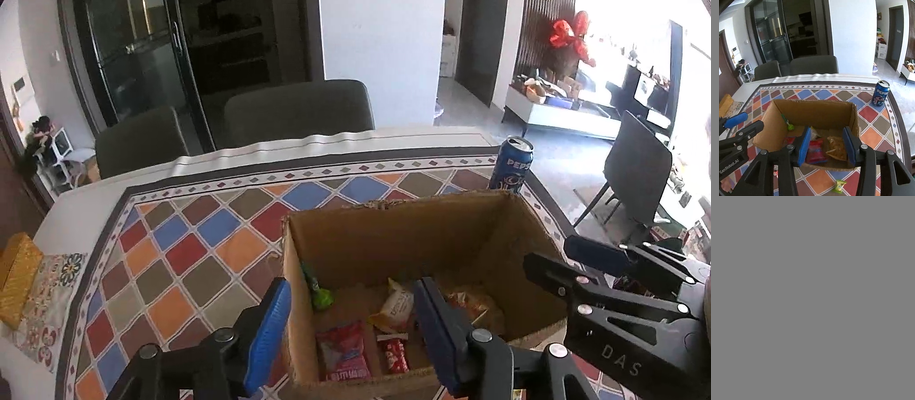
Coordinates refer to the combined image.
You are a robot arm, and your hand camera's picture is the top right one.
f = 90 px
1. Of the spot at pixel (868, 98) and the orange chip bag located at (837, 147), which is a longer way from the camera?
The spot at pixel (868, 98).
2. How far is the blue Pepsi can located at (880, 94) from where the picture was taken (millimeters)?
Approximately 304mm.
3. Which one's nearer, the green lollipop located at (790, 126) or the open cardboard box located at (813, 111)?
The open cardboard box.
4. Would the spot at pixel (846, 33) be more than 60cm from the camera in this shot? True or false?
True.
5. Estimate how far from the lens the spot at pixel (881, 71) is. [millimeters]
Approximately 1927mm.
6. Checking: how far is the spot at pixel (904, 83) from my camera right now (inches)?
Approximately 58.1in.
